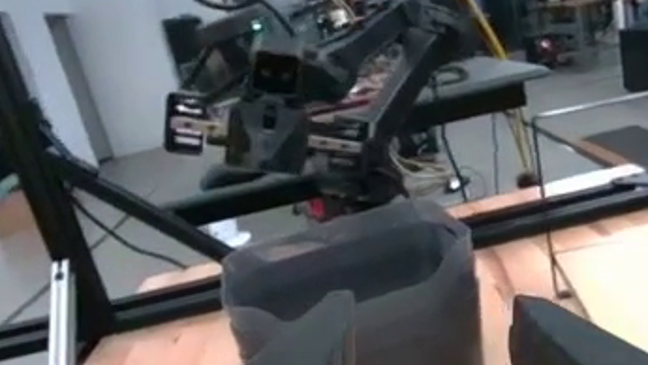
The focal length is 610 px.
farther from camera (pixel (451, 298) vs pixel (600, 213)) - Pixel (600, 213).
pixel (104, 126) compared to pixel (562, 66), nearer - Pixel (562, 66).
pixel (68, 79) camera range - 5336 mm.
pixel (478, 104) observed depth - 1075 mm.
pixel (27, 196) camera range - 745 mm.
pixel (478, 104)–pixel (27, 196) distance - 719 mm.
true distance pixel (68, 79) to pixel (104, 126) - 486 mm.
